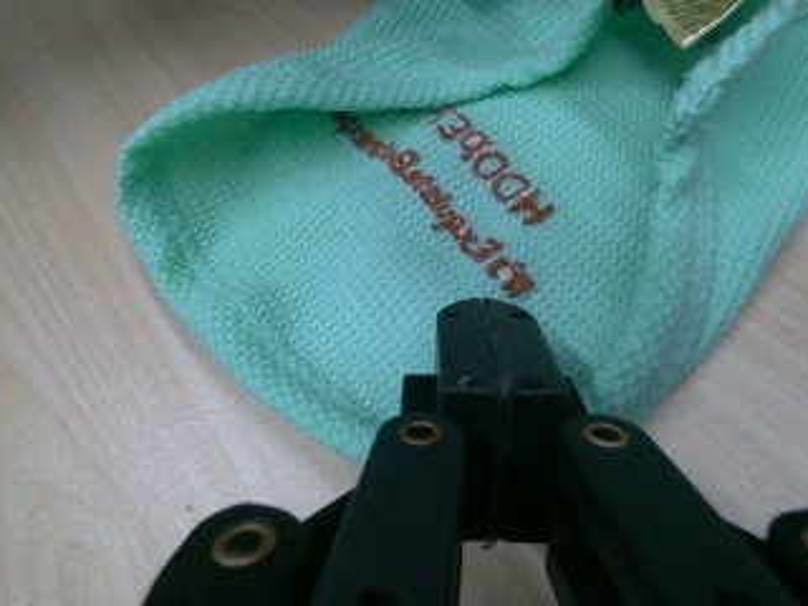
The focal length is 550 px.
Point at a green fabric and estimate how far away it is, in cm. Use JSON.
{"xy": [324, 220], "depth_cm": 11.9}
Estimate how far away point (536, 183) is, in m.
0.118
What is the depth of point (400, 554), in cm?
5.0
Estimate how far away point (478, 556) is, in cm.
8.9
